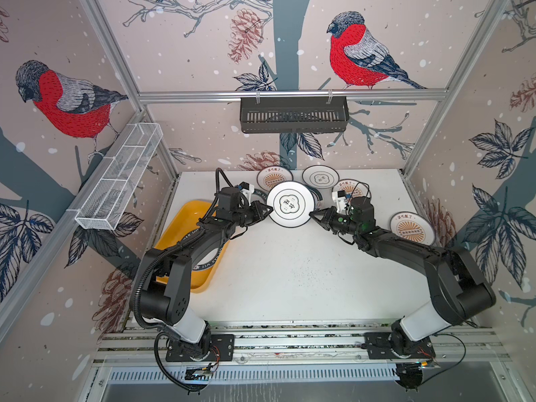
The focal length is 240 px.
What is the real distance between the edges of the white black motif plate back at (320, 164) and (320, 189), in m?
0.149
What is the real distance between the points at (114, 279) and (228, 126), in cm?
72.5
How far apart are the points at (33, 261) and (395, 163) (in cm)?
136.5
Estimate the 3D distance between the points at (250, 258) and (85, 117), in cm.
70.4
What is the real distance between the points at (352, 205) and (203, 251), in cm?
43.1
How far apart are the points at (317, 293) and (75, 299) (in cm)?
72.2
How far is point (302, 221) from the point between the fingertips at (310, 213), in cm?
4.1
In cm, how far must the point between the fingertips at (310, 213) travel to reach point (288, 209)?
7.9
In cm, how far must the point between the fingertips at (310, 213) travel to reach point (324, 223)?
9.7
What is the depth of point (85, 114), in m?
0.723
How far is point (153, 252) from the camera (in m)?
0.483
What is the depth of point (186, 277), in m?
0.470
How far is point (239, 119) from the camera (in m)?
0.874
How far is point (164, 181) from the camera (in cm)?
121.6
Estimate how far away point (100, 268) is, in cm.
76.9
